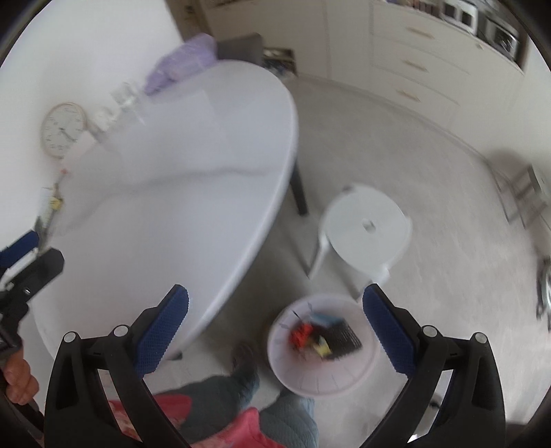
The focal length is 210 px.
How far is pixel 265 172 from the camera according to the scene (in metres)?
0.343

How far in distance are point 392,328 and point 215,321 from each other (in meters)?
1.047

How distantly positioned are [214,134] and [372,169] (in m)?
1.088

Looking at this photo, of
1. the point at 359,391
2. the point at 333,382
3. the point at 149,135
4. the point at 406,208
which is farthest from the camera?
the point at 406,208

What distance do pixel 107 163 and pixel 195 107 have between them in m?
0.336

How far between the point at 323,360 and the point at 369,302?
23.83 inches

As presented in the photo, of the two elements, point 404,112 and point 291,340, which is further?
point 404,112

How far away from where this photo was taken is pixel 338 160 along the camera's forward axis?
1267 millimetres

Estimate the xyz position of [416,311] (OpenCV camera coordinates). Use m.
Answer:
(0.692, 0.412, 0.809)

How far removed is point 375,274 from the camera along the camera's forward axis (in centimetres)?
55.0

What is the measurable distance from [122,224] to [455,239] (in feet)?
4.840

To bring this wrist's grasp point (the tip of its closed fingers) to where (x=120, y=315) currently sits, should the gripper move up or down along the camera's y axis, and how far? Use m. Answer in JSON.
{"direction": "down", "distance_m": 0.120}

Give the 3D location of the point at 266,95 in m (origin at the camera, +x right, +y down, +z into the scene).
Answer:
(-0.021, -0.324, 0.454)

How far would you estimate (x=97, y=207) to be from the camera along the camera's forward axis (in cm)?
41.0

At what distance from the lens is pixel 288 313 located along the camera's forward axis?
1.508 feet

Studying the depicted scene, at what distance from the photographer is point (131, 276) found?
30.5 centimetres

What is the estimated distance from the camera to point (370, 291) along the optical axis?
0.099m

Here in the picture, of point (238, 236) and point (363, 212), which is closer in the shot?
point (238, 236)

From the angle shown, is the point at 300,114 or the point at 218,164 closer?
the point at 218,164

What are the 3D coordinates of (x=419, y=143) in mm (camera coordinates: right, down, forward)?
(1085, -623, 1228)

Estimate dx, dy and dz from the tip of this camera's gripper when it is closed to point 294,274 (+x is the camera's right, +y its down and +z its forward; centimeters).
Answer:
(9.4, 19.5, 88.0)

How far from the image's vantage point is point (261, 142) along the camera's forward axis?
1.237 feet

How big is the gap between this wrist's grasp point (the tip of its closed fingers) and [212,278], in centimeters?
17.9

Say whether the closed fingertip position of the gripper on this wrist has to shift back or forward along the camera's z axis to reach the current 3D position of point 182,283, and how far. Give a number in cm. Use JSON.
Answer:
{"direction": "forward", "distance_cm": 15.6}

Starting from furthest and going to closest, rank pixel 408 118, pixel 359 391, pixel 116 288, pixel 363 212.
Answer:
pixel 408 118, pixel 359 391, pixel 363 212, pixel 116 288

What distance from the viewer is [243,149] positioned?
0.376 m

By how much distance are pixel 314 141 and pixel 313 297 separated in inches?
46.95
